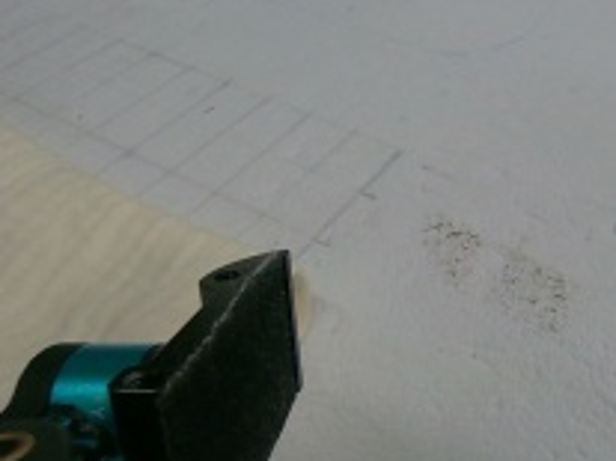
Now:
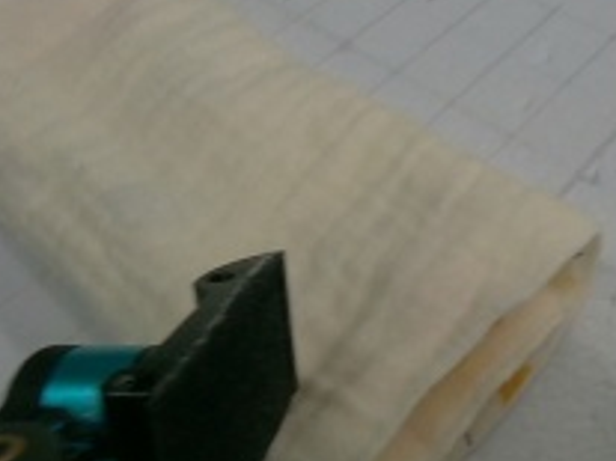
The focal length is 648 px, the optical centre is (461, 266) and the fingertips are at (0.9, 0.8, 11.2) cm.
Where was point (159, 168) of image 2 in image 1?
out of view
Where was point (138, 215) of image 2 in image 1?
out of view
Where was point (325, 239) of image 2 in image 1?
[77, 303]
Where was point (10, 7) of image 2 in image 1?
out of view
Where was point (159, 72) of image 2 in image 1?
out of view
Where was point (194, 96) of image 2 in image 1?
out of view
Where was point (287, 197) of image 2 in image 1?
[50, 278]
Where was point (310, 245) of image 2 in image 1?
[65, 309]
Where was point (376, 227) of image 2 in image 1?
[118, 289]
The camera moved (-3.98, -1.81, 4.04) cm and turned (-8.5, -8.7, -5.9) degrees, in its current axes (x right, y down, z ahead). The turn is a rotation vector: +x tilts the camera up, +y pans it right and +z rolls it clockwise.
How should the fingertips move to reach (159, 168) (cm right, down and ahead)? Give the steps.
Match in image 1: out of view, so can't triangulate
Depth ≈ 13.2 cm
Right of the camera = (x - centre x) · depth / focal length = (159 - 461) · 13.2 / 648 = -6.2 cm
Down from the camera = (y - centre y) · depth / focal length = (168 - 266) · 13.2 / 648 = -2.0 cm
Offset = (right, down, depth) - fingertips = (-6.2, -2.0, 13.2) - (0.9, 0.8, 11.2) = (-7.1, -2.8, 2.0) cm
Between the fingers? no
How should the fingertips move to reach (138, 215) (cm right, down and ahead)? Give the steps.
Match in image 1: out of view, so can't triangulate
Depth ≈ 11.3 cm
Right of the camera = (x - centre x) · depth / focal length = (138 - 461) · 11.3 / 648 = -5.6 cm
Down from the camera = (y - centre y) · depth / focal length = (215 - 266) · 11.3 / 648 = -0.9 cm
Offset = (right, down, depth) - fingertips = (-5.6, -0.9, 11.3) - (0.9, 0.8, 11.2) = (-6.5, -1.7, 0.1) cm
Between the fingers? no
